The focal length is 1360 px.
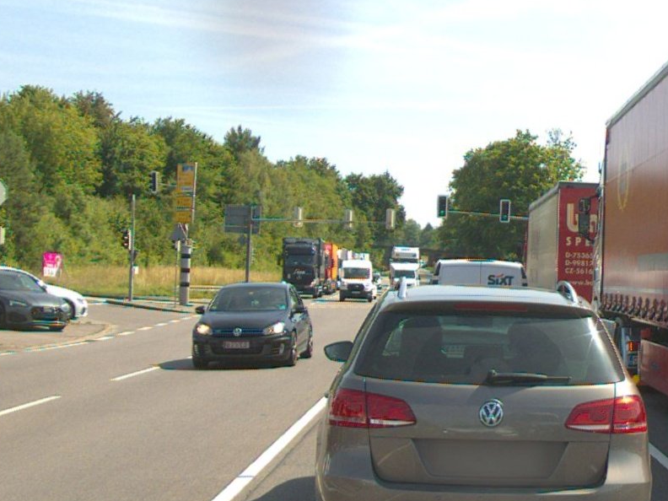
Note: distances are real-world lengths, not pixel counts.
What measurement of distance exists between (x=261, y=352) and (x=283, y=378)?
3.28 metres

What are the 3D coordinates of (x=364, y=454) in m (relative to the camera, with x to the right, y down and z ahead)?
(0.14, 0.91, 6.39)

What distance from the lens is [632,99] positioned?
18.7 metres

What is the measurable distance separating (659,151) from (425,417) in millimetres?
10854

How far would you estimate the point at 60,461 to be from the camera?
11.8m

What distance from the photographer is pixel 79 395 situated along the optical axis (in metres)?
18.4

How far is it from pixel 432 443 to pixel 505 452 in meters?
0.35

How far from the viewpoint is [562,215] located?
33.4 metres

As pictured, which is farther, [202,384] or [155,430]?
[202,384]

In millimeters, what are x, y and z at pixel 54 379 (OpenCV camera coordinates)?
(-4204, 1872, 21382)

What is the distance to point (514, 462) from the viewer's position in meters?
6.33

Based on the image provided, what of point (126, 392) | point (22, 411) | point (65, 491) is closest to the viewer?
point (65, 491)

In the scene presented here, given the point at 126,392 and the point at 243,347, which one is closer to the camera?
the point at 126,392

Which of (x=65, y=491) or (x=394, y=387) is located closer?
(x=394, y=387)

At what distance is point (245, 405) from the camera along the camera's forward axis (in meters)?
16.6

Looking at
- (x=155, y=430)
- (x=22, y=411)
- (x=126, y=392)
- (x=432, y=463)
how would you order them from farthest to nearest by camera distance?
(x=126, y=392) > (x=22, y=411) > (x=155, y=430) > (x=432, y=463)

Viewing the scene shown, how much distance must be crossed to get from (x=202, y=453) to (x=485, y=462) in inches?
241

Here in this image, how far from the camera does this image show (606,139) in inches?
852

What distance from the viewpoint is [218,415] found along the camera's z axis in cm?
1548

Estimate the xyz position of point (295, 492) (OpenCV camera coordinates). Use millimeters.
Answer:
(-266, 1638, 9784)

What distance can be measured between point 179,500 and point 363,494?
3.37 meters

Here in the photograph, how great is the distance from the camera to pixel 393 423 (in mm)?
6570

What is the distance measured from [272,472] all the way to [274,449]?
150cm
